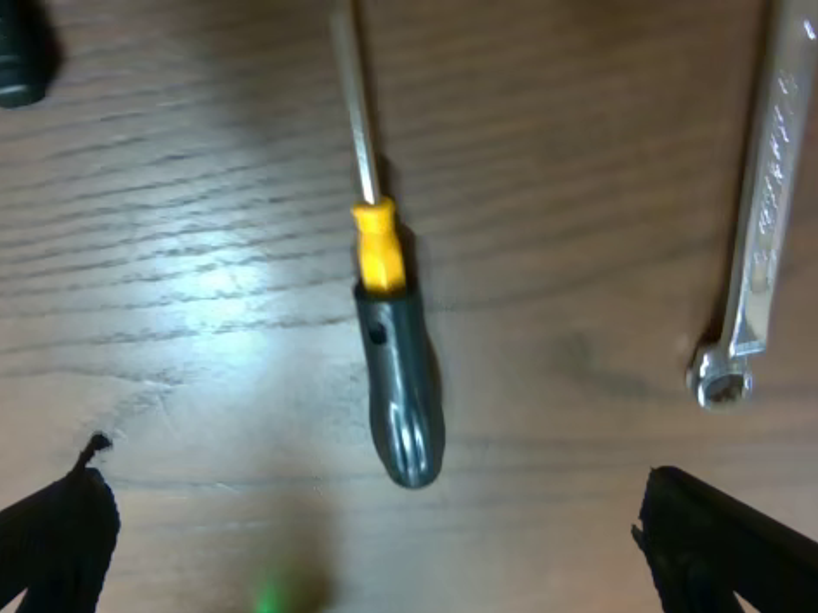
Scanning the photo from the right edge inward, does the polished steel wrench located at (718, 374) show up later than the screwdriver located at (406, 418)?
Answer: no
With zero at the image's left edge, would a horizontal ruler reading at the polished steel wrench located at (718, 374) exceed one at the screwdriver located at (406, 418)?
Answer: yes
